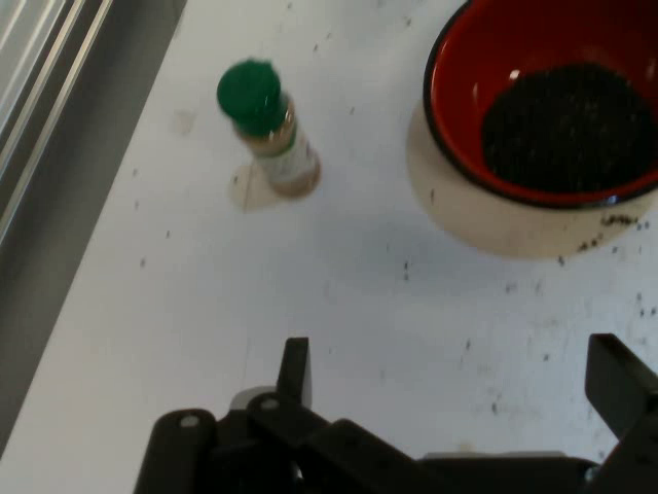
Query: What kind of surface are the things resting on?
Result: A flat white surface, somewhat marked
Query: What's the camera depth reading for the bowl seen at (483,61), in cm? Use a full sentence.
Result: The bowl seen at (483,61) appears at a camera distance of 39.8 cm.
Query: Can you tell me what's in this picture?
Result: A black gripper reaches over a white surface scattered with dark specks, where a small green-capped bottle stands near a red bowl holding dark granules.
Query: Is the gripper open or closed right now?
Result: The gripper is open, with a wide gap between its fingers.
